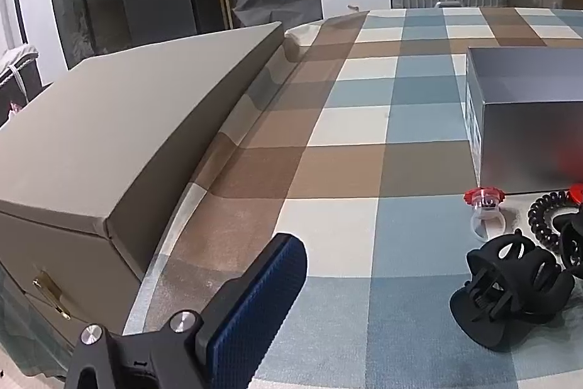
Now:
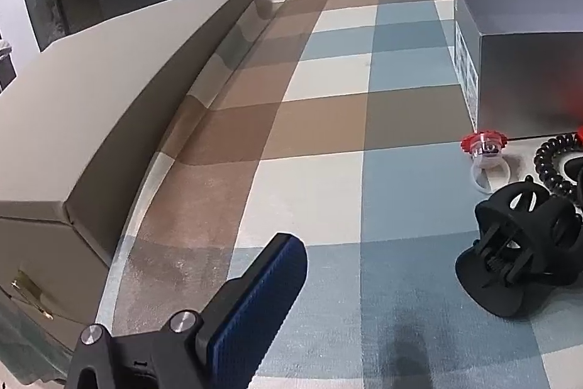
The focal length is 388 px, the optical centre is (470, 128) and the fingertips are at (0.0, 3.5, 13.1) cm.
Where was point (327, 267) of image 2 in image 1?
[341, 296]
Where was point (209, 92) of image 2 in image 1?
[239, 131]
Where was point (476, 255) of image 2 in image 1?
[467, 294]
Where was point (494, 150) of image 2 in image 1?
[492, 204]
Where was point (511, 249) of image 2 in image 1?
[496, 290]
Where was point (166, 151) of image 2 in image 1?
[199, 182]
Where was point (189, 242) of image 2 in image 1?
[219, 265]
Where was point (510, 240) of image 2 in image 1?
[495, 282]
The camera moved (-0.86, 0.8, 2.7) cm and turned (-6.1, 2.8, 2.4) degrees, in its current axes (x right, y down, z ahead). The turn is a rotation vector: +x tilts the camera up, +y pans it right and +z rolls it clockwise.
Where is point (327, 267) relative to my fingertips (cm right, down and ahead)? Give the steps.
Match in image 1: (341, 296)
Lens distortion: too large to triangulate
Depth by eye ≈ 14.8 cm
Right of the camera ≈ -6.0 cm
Down from the camera ≈ 5.8 cm
From the fingertips = (right, down, depth) − fingertips = (-6.0, 5.8, 14.8) − (0.0, 3.5, 13.1) = (-6.0, 2.3, 1.7) cm
Between the fingers? no
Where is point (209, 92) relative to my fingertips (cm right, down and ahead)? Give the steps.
Match in image 1: (239, 131)
Lens distortion: too large to triangulate
Depth by eye ≈ 24.9 cm
Right of the camera ≈ -20.1 cm
Down from the camera ≈ -2.8 cm
From the fingertips = (right, down, depth) − fingertips = (-20.1, -2.8, 24.9) − (0.0, 3.5, 13.1) = (-20.1, -6.3, 11.8) cm
Between the fingers? no
